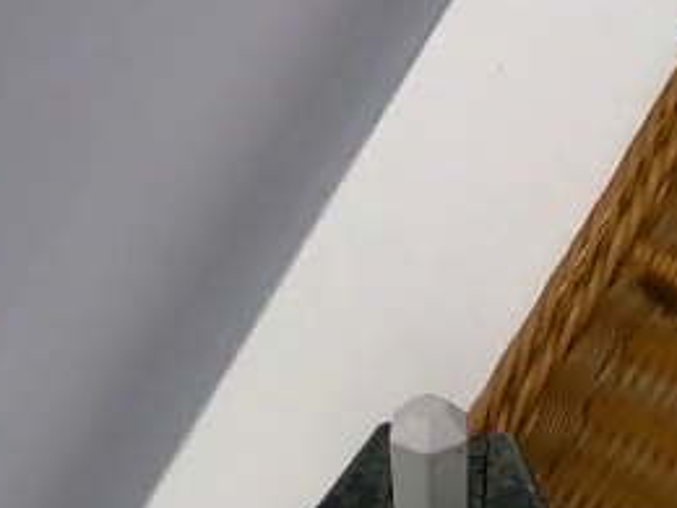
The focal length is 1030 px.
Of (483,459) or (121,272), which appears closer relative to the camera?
(483,459)

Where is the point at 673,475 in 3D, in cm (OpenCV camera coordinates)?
(11.3, 7.5, 33.1)

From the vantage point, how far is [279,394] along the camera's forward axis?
0.425m

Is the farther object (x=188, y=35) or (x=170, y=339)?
(x=170, y=339)

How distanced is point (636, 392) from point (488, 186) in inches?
4.08

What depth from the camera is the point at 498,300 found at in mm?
387

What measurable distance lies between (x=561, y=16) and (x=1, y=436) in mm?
277

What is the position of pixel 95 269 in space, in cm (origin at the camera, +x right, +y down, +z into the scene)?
(-9.3, 0.7, 41.7)

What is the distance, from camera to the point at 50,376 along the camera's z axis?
1.401 feet

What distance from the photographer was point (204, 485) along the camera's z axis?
433 mm

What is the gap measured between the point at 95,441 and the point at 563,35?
10.26 inches

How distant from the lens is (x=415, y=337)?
0.401 m

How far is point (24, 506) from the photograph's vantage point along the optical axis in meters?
0.449

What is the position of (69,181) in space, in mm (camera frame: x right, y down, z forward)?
(-96, -25, 390)

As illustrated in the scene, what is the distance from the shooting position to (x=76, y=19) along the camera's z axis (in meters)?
0.362

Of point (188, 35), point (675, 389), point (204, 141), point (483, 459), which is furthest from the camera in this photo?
point (204, 141)

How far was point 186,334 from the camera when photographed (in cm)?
45.1

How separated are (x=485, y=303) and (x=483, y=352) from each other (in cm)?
1.9

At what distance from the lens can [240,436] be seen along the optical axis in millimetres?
430

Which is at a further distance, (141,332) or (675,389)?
(141,332)

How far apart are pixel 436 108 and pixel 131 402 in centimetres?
18.1

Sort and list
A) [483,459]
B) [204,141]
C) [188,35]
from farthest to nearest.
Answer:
[204,141] → [188,35] → [483,459]

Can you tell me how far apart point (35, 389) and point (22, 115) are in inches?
4.62
